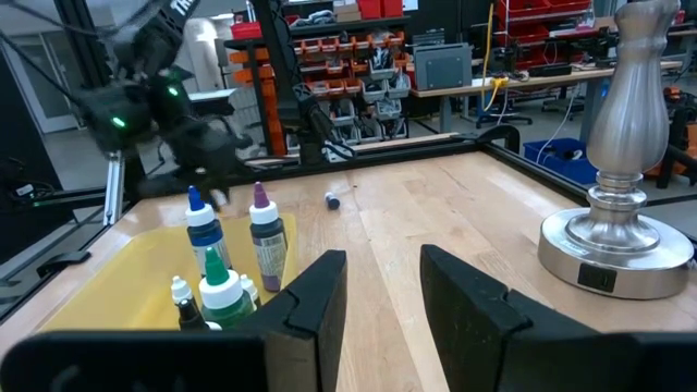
**In which direction and by how much should the end effector translate sideways to align with the small bottle near (267, 228)? [cm] Tell me briefly.**
Probably 9 cm to the left.

**How far ahead along the tool axis is the small bottle near (267, 228) from the TCP? [cm] Tell me briefly.**
Approx. 22 cm.

